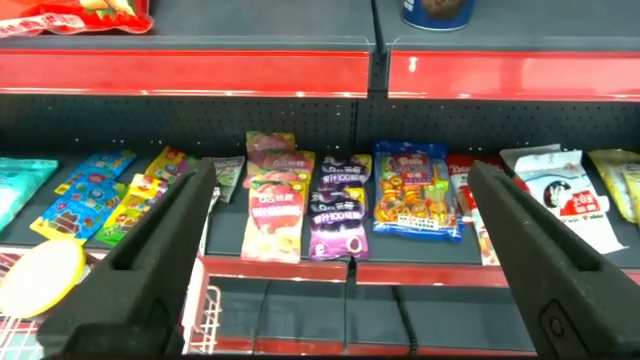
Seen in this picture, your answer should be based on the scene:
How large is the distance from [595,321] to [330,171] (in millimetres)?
650

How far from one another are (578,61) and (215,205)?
613 millimetres

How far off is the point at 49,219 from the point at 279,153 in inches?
19.10

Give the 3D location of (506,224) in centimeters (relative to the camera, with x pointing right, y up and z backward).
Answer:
(5.6, -1.1, -10.0)

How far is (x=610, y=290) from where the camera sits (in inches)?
2.78

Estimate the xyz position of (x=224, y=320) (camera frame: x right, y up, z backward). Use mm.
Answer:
(-271, -374, -910)

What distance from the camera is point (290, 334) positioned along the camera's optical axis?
0.896m

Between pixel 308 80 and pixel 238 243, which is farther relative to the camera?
pixel 238 243

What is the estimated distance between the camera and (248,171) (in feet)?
2.366

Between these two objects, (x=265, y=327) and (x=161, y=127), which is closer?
(x=161, y=127)

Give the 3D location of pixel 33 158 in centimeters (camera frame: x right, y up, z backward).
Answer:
(-69.5, 6.9, -78.1)

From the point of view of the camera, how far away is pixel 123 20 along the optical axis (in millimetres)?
295

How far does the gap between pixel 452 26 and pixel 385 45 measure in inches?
2.49

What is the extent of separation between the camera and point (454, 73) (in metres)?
0.271

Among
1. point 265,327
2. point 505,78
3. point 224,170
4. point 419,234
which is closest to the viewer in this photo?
point 505,78

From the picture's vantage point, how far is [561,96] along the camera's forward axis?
27.7 cm

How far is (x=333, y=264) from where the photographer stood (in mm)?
591

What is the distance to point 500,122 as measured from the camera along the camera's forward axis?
2.294ft

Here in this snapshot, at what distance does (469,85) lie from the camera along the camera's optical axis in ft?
0.900

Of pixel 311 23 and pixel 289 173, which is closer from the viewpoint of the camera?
pixel 311 23

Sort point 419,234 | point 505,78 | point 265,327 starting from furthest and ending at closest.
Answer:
1. point 265,327
2. point 419,234
3. point 505,78

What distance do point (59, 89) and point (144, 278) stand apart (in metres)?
0.334

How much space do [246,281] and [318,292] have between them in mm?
218
